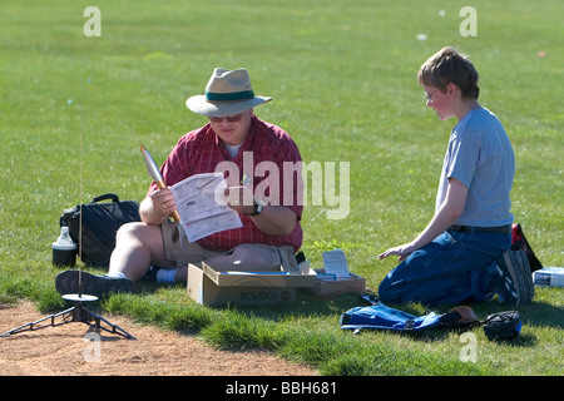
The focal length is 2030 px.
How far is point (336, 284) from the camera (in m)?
13.414
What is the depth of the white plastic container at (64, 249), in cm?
1457.0
